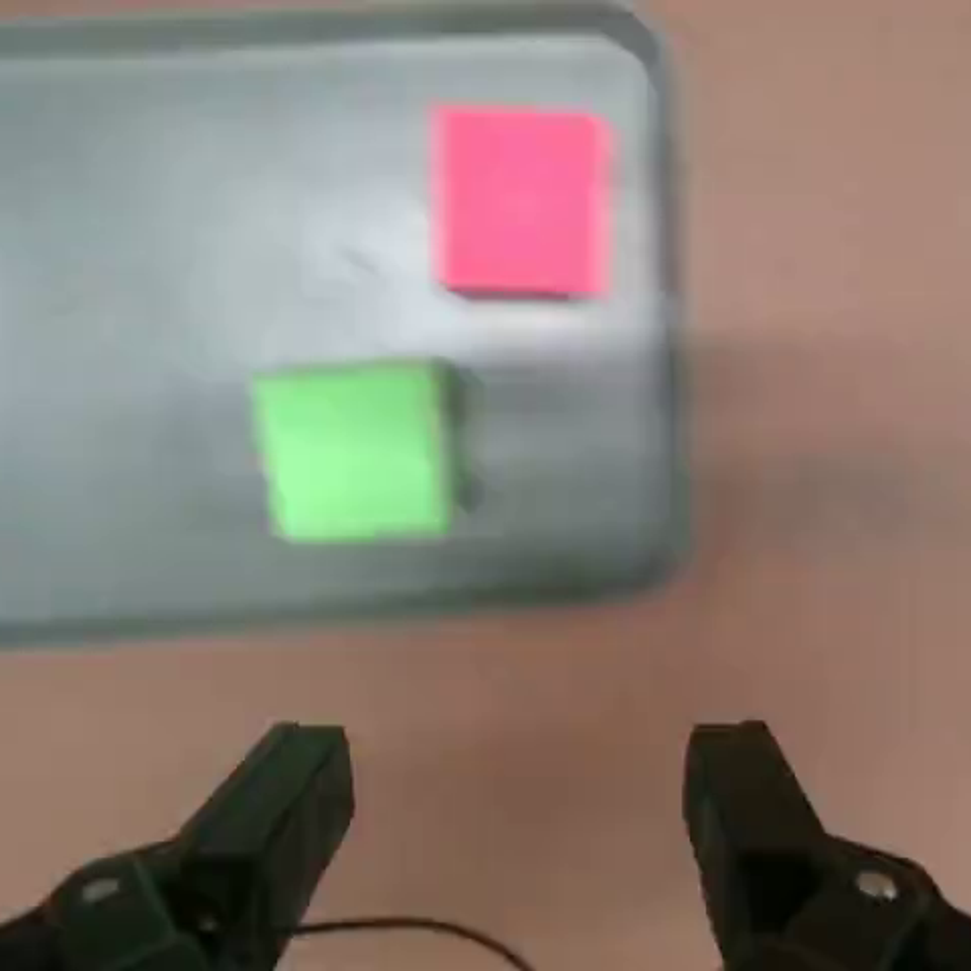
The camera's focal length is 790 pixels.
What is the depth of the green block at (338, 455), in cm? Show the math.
Real span ≈ 6.9 cm
Edge pixels: (263, 462), (448, 445)
Span in the image = √((448 - 263)² + (462 - 445)²) = 186 px
Distance from the camera = focal length × real span / span in the image = 790 × 6.9 / 186 = 29.3 cm
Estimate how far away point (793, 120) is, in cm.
32.9
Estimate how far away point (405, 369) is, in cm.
28.9
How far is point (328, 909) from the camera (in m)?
0.405
